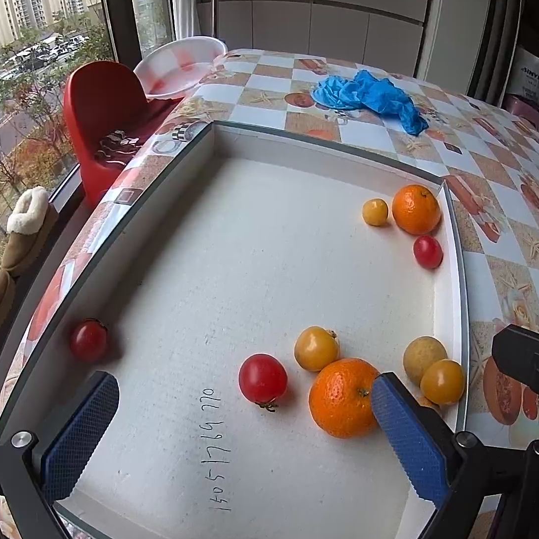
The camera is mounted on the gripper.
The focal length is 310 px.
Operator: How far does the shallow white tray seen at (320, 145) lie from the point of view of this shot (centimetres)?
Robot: 23 cm.
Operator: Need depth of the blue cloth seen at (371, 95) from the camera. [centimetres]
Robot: 33 cm.
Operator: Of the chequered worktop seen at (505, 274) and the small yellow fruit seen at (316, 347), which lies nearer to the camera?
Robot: The small yellow fruit.
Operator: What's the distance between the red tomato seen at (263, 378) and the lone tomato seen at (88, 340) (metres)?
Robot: 0.09 m.
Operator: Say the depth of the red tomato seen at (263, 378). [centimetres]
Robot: 13 cm.
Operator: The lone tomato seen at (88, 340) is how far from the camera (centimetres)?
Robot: 15 cm.
